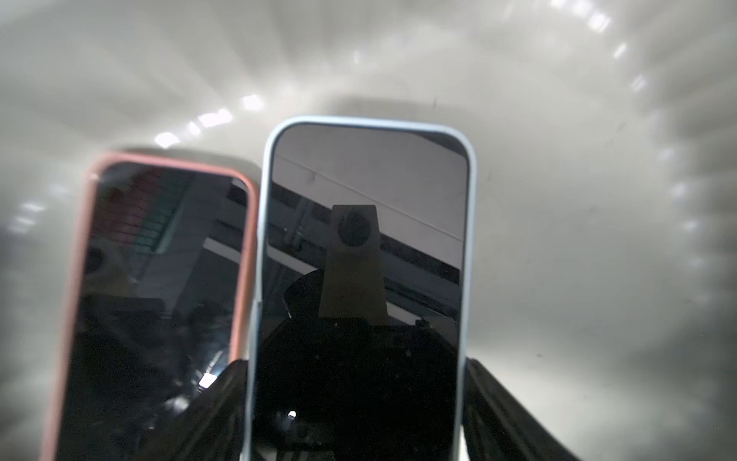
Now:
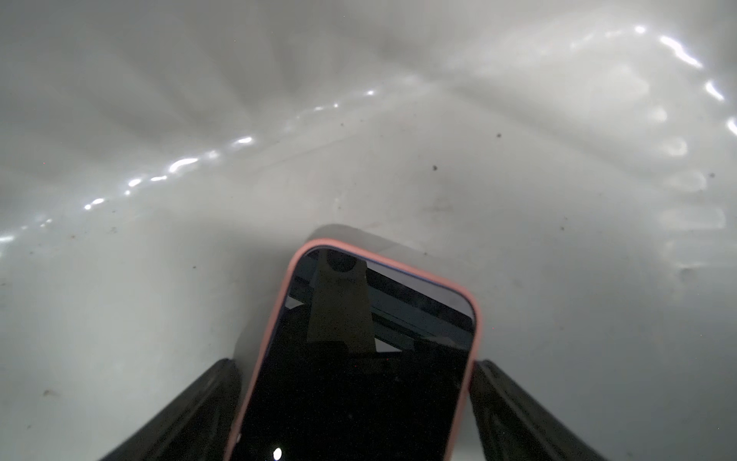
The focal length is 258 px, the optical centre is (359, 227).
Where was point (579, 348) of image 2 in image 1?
[510, 288]
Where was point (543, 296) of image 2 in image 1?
[482, 247]
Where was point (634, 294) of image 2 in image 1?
[558, 245]
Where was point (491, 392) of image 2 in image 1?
on the gripper
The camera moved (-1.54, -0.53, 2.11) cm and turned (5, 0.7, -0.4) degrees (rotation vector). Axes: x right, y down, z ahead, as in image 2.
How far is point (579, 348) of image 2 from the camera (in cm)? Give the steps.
Same point in image 1: (510, 288)
Lens distortion: small, but non-square pixels can throw off triangulation
Estimated depth ≈ 10.0 cm
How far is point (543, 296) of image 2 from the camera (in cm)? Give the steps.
Same point in image 1: (482, 247)
Lens distortion: small
Without the rotation = (482, 247) rotated by (-5, -0.7, 0.4) degrees = (479, 271)
Disparity in x = 479 - 543 = -64 px
Pixels from centre = 479 - 359 = 120 px
Depth = (focal length * move right - pixels from centre * move ahead) / disparity = (258 * (-1.54) - 120 * 2.11) / (-64) = (-397.32 - 253.2) / (-64) = -650.52 / (-64) = 10.2 cm
